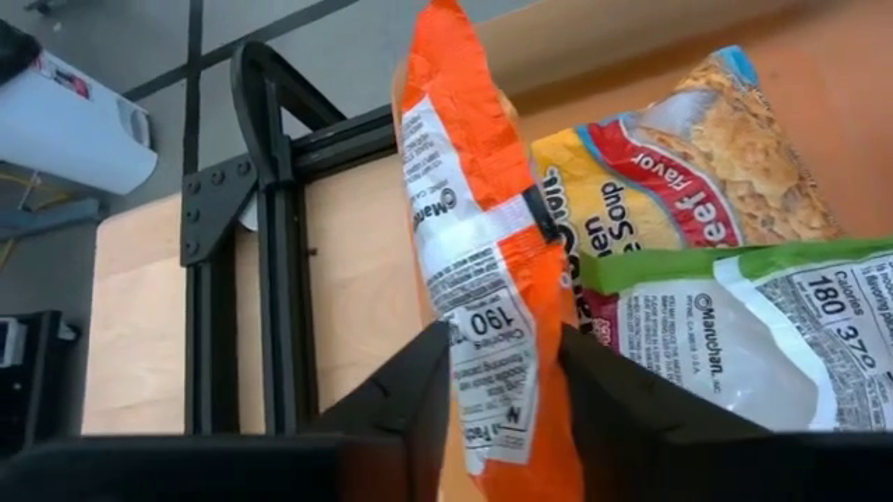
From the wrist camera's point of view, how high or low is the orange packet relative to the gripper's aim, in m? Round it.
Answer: 0.03 m up
